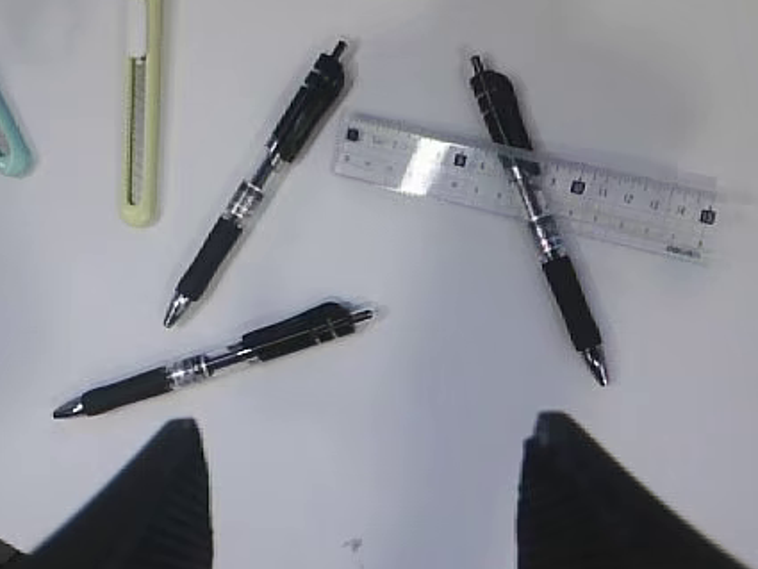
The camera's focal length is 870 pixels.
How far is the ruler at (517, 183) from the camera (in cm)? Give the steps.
Actual size ≈ 16.0 cm
Opposite edges: (338, 148), (718, 224)
Apparent size = sqrt((718 - 338)^2 + (224 - 148)^2) = 388 px
Distance = focal length * actual size / apparent size = 870 * 16.0 / 388 = 35.9 cm
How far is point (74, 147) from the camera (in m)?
0.409
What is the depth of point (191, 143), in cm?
40.0
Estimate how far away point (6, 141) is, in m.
0.410
